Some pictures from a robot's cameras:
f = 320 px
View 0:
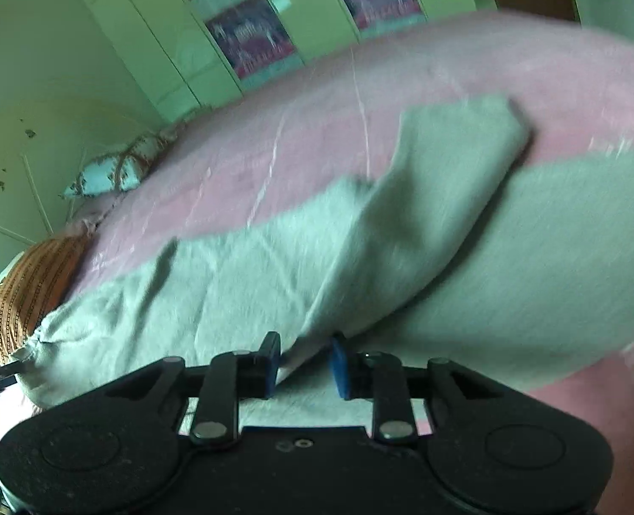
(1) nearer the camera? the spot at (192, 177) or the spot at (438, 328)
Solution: spot at (438, 328)
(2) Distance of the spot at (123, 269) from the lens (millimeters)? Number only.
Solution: 461
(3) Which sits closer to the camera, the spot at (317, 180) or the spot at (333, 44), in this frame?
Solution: spot at (317, 180)
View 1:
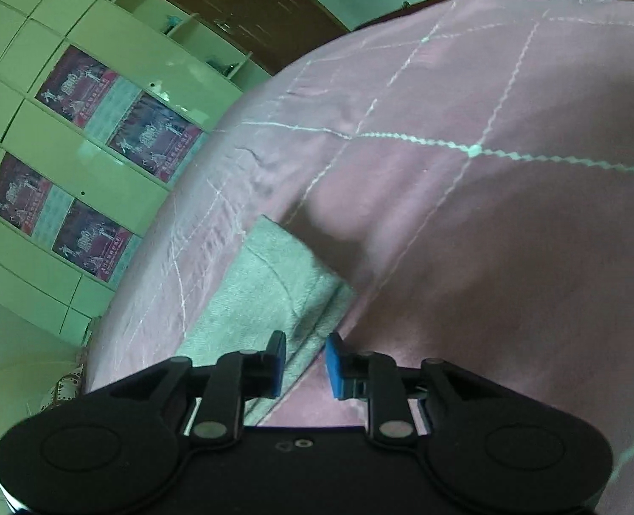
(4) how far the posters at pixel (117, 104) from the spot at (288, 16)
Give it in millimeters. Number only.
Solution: 1519
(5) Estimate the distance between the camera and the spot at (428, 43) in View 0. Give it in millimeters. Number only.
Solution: 633
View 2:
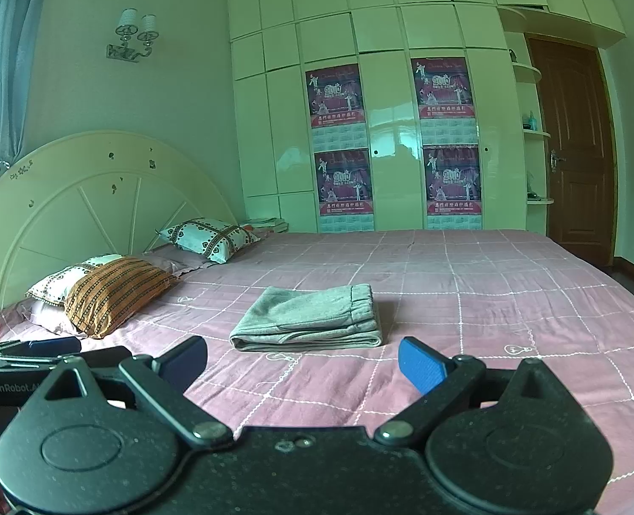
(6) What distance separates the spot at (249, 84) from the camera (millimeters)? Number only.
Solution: 2150
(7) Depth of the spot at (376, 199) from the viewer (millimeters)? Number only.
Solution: 2141
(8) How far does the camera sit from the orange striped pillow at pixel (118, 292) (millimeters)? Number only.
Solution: 778
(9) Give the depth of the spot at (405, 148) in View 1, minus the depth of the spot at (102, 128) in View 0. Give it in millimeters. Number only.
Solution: -1064
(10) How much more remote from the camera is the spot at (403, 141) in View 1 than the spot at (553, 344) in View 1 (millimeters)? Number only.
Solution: 129
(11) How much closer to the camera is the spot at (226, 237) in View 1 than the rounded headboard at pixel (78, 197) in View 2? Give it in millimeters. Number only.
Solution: 640
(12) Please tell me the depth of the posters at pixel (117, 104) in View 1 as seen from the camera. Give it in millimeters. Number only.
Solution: 1421
